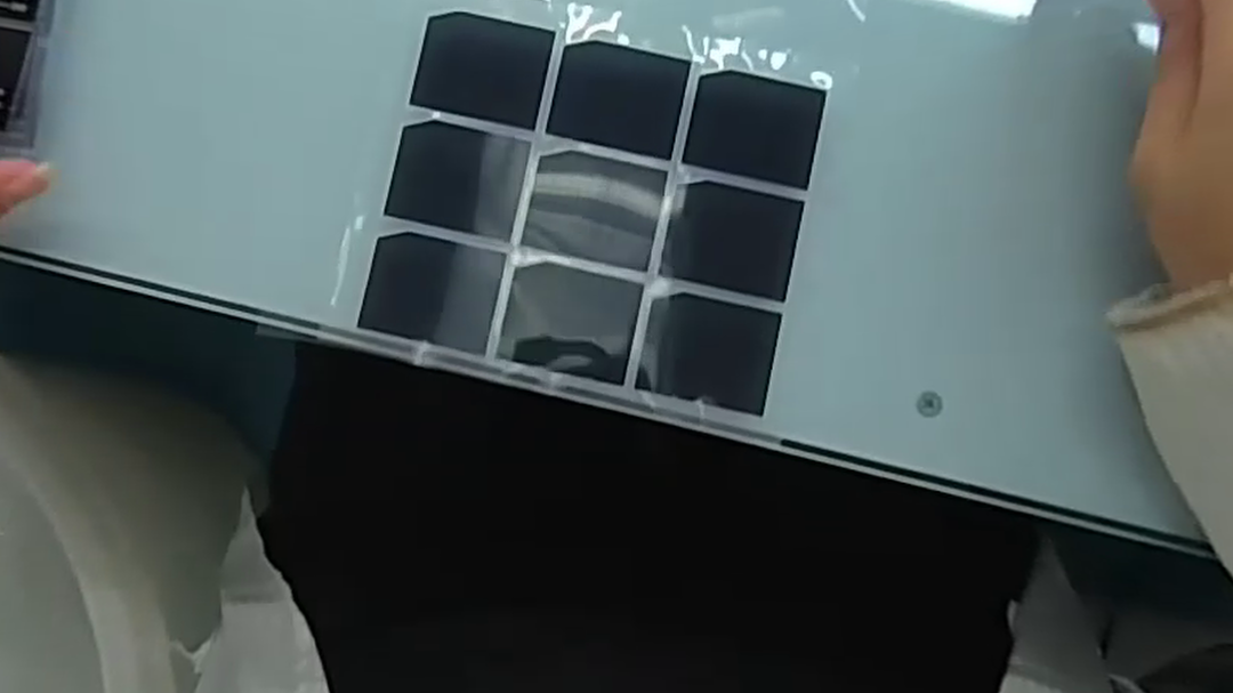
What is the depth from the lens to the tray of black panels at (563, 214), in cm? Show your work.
Edges: (388, 180), (794, 262)
Actual span across the line of sight ≈ 12.9 cm
Span in pixels = √((794 - 388)² + (262 - 180)²) = 414 px
Focal length ≈ 890 px
Distance = focal length · actual span / span in pixels = 890 · 12.9 / 414 = 27.7 cm
